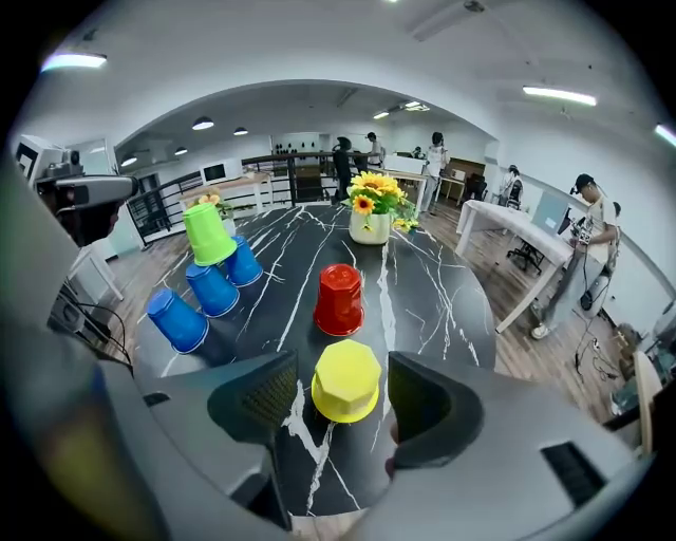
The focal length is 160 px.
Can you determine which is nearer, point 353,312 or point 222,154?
point 353,312

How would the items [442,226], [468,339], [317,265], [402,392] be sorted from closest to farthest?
[402,392] < [468,339] < [317,265] < [442,226]

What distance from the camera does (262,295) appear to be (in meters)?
0.263

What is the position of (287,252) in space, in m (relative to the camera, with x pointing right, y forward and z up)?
(-0.132, 0.370, 0.054)

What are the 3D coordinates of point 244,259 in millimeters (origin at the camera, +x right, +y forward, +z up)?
(-179, 263, 28)

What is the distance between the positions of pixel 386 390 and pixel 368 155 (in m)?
3.201

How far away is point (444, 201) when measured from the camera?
427.9 cm

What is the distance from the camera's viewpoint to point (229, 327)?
0.687 ft

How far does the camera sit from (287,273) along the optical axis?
1.017 feet

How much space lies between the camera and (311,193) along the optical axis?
295.0 centimetres

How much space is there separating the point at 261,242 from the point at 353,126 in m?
5.784

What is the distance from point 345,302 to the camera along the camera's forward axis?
0.600 ft

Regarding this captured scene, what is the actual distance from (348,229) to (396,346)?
0.362 m

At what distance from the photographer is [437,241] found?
17.41 inches

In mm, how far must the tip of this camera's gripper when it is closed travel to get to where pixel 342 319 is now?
92

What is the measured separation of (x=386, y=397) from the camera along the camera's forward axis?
15.1 cm

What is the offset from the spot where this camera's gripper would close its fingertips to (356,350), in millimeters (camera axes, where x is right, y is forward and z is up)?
(17, 0, -1)

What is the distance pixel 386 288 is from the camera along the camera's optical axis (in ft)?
0.932

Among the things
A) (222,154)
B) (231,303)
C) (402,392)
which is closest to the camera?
(402,392)

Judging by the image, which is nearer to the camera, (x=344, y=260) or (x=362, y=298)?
(x=362, y=298)

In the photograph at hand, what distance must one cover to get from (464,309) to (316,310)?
0.262 m

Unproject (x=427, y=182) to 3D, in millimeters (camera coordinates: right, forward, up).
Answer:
(1645, 2625, 1794)

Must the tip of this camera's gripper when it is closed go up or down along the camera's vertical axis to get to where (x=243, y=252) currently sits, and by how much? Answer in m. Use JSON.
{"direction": "up", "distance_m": 0.093}

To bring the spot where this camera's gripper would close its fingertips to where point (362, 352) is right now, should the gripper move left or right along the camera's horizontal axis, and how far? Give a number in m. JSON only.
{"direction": "right", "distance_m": 0.021}

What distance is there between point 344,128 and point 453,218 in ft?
13.668

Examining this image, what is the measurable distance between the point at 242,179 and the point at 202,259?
6.511 ft

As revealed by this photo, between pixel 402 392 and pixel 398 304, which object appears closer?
pixel 402 392
